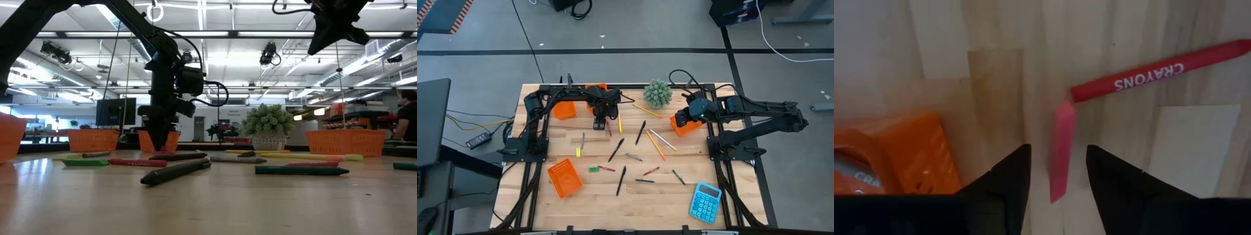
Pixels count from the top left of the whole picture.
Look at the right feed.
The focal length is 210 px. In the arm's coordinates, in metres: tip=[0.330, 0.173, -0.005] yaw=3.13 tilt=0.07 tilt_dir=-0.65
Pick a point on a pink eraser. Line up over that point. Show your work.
Pink eraser: pixel (1062, 150)
Where the gripper would land: (1062, 150)
Offset right in the picture ≈ -0.001 m
Offset up in the picture ≈ 0.000 m
Picture right, in the arm's axes = (cos(yaw), sin(yaw)) = (cos(3.13), sin(3.13)) = (-1.000, 0.012)
Picture up, in the arm's axes = (-sin(yaw), cos(yaw)) = (-0.012, -1.000)
Move = offset right × picture right + offset up × picture up = -0.001 × (-1.000, 0.012) + 0.000 × (-0.012, -1.000) = (0.001, 0.000) m
New position = tip + move = (0.330, 0.173) + (0.001, 0.000) = (0.331, 0.173) m
Length of the move = √(0.001² + 0.000²) = 0.001 m
Lined up to begin with (within 0.02 m)? 0.001 < 0.02, so yes
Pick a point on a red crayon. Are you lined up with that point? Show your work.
Red crayon: pixel (1160, 69)
Where the gripper would land: (1062, 150)
Offset right in the picture ≈ 0.044 m
Offset up in the picture ≈ 0.044 m
Picture right, in the arm's axes = (cos(yaw), sin(yaw)) = (cos(3.13), sin(3.13)) = (-1.000, 0.012)
Picture up, in the arm's axes = (-sin(yaw), cos(yaw)) = (-0.012, -1.000)
Move = offset right × picture right + offset up × picture up = 0.044 × (-1.000, 0.012) + 0.044 × (-0.012, -1.000) = (-0.045, -0.043) m
New position = tip + move = (0.330, 0.173) + (-0.045, -0.043) = (0.285, 0.130) m
Length of the move = √((-0.045)² + (-0.043)²) = 0.062 m
Lined up (within 0.02 m)? 0.062 ≥ 0.02, so no
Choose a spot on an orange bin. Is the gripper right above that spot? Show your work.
Orange bin: pixel (896, 153)
Where the gripper would land: (1062, 150)
Offset right in the picture ≈ -0.057 m
Offset up in the picture ≈ 0.019 m
Picture right, in the arm's axes = (cos(yaw), sin(yaw)) = (cos(3.13), sin(3.13)) = (-1.000, 0.012)
Picture up, in the arm's axes = (-sin(yaw), cos(yaw)) = (-0.012, -1.000)
Move = offset right × picture right + offset up × picture up = -0.057 × (-1.000, 0.012) + 0.019 × (-0.012, -1.000) = (0.057, -0.020) m
New position = tip + move = (0.330, 0.173) + (0.057, -0.020) = (0.387, 0.153) m
Length of the move = √(0.057² + (-0.020)²) = 0.060 m
Lined up (within 0.02 m)? 0.060 ≥ 0.02, so no
